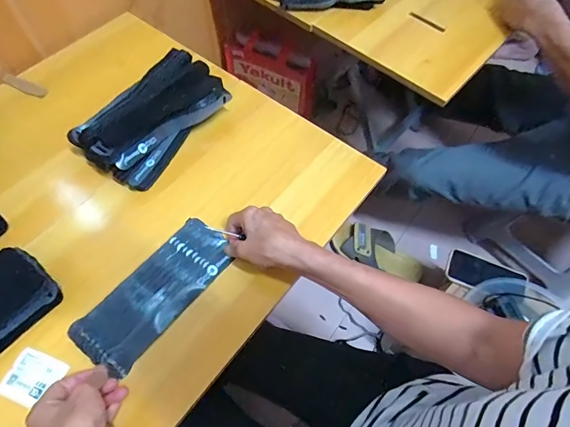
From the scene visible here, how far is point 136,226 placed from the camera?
1.762 feet

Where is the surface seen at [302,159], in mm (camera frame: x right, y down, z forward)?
(29, -89, 601)

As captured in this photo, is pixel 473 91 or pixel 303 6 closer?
pixel 303 6

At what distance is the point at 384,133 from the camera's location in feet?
4.180

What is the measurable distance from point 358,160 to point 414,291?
0.837ft

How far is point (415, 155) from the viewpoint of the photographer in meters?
0.804

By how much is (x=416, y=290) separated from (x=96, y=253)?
41.7cm

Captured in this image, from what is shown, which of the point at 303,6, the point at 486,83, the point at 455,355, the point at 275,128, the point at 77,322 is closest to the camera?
the point at 455,355

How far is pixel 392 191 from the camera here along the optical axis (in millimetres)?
857

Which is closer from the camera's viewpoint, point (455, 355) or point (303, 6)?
point (455, 355)

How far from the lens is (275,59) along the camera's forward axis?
1016 millimetres

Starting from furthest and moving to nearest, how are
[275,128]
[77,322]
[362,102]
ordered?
[362,102] > [275,128] > [77,322]

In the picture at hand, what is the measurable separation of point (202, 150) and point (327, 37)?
13.79 inches

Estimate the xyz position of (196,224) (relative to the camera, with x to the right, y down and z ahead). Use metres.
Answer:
(-0.120, 0.014, 0.497)

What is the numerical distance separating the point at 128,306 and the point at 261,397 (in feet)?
0.763

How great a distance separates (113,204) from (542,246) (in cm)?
97.4

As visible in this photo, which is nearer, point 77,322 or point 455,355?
point 455,355

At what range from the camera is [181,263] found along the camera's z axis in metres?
0.474

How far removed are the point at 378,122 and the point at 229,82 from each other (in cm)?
75.2

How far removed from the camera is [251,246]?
410 millimetres

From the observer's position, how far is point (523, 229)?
3.018 ft

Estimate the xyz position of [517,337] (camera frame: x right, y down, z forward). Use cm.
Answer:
(21.2, 11.2, 33.5)

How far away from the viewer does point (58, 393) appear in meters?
0.374
